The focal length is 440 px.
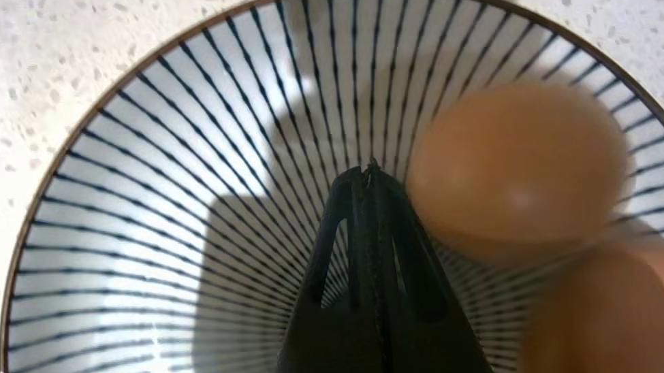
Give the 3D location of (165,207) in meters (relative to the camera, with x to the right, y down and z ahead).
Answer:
(-0.049, 0.006, 0.128)

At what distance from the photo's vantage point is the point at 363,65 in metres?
0.130

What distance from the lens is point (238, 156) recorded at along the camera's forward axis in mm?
131

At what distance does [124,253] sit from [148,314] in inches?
0.81

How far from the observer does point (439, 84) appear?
131 millimetres

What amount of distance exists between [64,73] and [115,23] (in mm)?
22

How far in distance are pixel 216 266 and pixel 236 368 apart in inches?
1.30

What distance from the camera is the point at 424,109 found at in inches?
5.26

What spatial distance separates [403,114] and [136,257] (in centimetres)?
9.0

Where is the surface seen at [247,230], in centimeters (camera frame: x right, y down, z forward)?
(-2.6, 1.4, 13.4)

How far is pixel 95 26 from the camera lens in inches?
5.31

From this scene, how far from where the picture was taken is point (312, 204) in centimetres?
13.5

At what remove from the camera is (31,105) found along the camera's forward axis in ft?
0.438

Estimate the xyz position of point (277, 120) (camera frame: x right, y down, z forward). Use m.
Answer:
(-0.016, -0.020, 0.132)

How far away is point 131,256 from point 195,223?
0.80 inches

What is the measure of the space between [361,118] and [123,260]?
82 mm

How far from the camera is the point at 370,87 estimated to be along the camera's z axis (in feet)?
0.433

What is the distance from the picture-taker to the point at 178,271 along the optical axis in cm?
13.3
